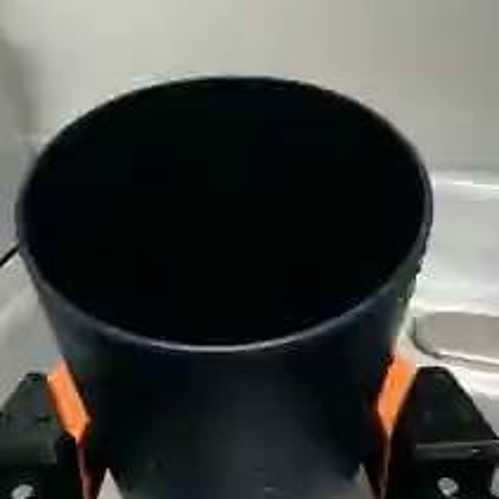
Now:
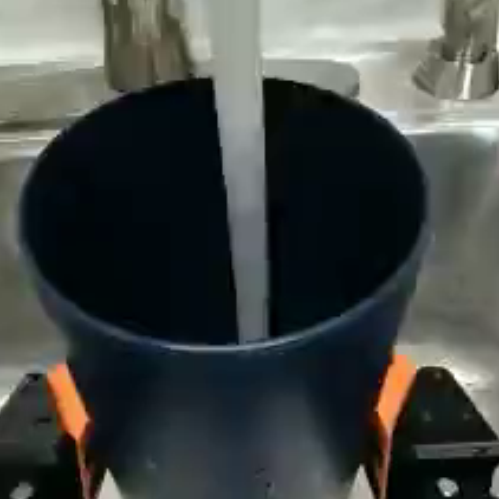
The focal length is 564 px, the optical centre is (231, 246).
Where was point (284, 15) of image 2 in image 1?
out of view
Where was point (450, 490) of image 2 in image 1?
on the gripper
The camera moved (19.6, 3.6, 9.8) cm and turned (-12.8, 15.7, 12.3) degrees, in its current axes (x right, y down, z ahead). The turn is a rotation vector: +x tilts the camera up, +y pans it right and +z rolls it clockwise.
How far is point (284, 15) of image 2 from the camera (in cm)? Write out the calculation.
Same point in image 1: out of view, so can't triangulate
Depth by eye ≈ 40.7 cm
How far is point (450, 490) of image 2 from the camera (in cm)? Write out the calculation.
Same point in image 1: it moves with the camera, so can't triangulate
Depth by eye ≈ 12.2 cm
